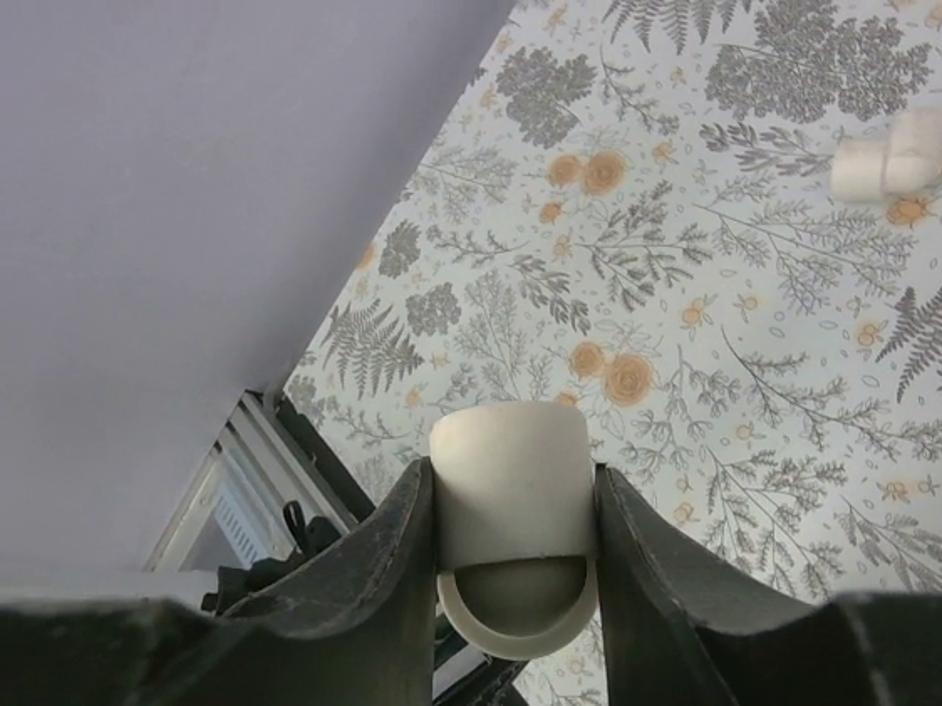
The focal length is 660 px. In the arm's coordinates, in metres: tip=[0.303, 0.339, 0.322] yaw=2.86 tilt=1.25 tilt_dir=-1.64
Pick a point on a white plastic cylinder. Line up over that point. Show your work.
White plastic cylinder: at (513, 470)
Going straight down, the gripper lands at: (522, 482)
Gap right in the image ≈ 0.010 m
Gap up in the image ≈ -0.001 m
Image right, in the arm's axes = (cos(yaw), sin(yaw)) = (cos(2.86), sin(2.86)) = (-0.961, 0.278)
Image up, in the arm's axes = (-sin(yaw), cos(yaw)) = (-0.278, -0.961)
Move = gap right × image right + gap up × image up = 0.010 × (-0.961, 0.278) + (-0.001) × (-0.278, -0.961) = (-0.009, 0.004) m
Goal = tip + move = (0.303, 0.339) + (-0.009, 0.004) = (0.294, 0.343) m
Length of the move = √((-0.009)² + 0.004²) = 0.010 m
Lined up to begin with (within 0.02 m)? 0.010 < 0.02, so yes
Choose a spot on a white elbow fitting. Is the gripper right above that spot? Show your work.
White elbow fitting: at (897, 166)
Going straight down, the gripper lands at: (522, 482)
Gap right in the image ≈ 0.091 m
Gap up in the image ≈ 0.220 m
Image right, in the arm's axes = (cos(yaw), sin(yaw)) = (cos(2.86), sin(2.86)) = (-0.961, 0.278)
Image up, in the arm's axes = (-sin(yaw), cos(yaw)) = (-0.278, -0.961)
Move = gap right × image right + gap up × image up = 0.091 × (-0.961, 0.278) + 0.220 × (-0.278, -0.961) = (-0.149, -0.186) m
Goal = tip + move = (0.303, 0.339) + (-0.149, -0.186) = (0.154, 0.153) m
Length of the move = √((-0.149)² + (-0.186)²) = 0.238 m
Lined up (within 0.02 m)? 0.238 ≥ 0.02, so no
